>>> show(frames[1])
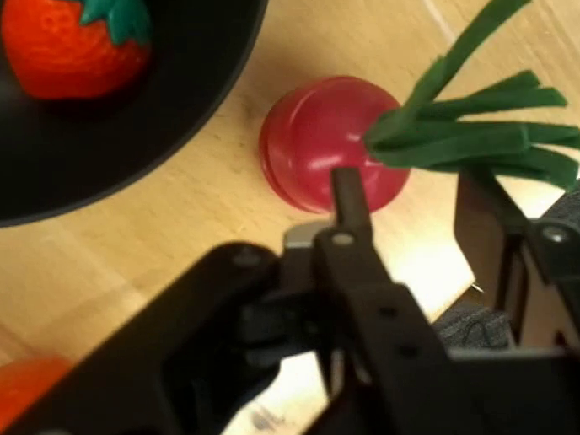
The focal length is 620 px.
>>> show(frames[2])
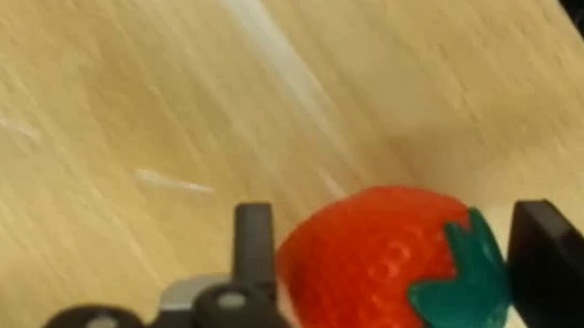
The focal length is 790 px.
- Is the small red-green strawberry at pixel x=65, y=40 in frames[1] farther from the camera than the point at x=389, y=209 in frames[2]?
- Yes.
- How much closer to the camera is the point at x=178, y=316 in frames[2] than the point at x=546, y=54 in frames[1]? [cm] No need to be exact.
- 15 cm.
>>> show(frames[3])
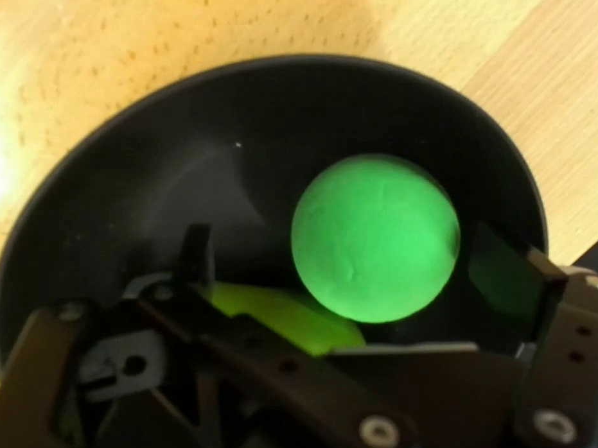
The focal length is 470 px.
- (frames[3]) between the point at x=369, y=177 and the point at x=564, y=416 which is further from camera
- The point at x=369, y=177.
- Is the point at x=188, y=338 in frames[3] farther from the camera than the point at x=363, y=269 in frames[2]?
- No.
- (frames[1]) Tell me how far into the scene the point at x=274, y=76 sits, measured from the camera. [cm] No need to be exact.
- 25 cm.
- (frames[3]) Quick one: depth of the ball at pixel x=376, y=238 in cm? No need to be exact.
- 15 cm.
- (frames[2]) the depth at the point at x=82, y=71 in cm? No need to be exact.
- 18 cm.
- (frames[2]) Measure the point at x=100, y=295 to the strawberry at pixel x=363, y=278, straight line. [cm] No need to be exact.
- 7 cm.
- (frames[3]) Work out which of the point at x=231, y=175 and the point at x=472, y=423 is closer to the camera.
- The point at x=472, y=423.
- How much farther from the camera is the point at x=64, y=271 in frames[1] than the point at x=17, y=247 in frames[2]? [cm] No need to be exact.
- 7 cm.
